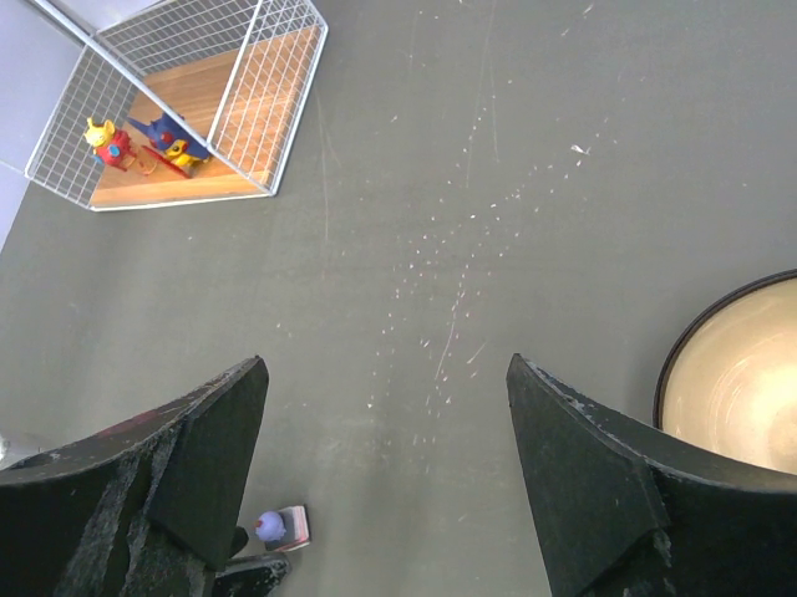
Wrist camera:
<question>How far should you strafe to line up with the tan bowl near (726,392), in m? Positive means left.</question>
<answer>-0.150</answer>
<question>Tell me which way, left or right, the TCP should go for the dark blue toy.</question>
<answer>left</answer>
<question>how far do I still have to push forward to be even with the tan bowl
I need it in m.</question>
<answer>0.027</answer>
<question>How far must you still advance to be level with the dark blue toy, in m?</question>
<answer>0.332</answer>
